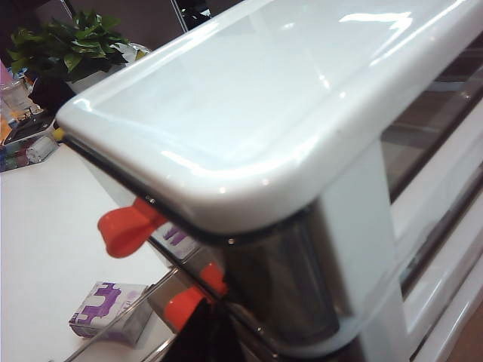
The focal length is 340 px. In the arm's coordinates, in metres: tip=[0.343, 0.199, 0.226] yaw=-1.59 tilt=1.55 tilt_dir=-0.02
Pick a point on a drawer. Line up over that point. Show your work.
Drawer: pixel (302, 151)
Spot straight below the gripper: (213, 313)
Offset right in the image ≈ 0.033 m
Offset up in the image ≈ -0.006 m, ignoring height (the point only appears above the landing spot because of the viewpoint)
Image right, in the arm's axes = (cos(yaw), sin(yaw)) = (cos(-1.59), sin(-1.59)) = (-0.019, -1.000)
Image up, in the arm's axes = (-sin(yaw), cos(yaw)) = (1.000, -0.019)
Move = offset right × image right + offset up × image up = 0.033 × (-0.019, -1.000) + (-0.006) × (1.000, -0.019) = (-0.007, -0.033) m
Goal = tip + move = (0.343, 0.199) + (-0.007, -0.033) = (0.336, 0.166) m
Distance to move = √((-0.007)² + (-0.033)²) = 0.034 m
Lined up already (within 0.02 m)? 0.034 ≥ 0.02, so no
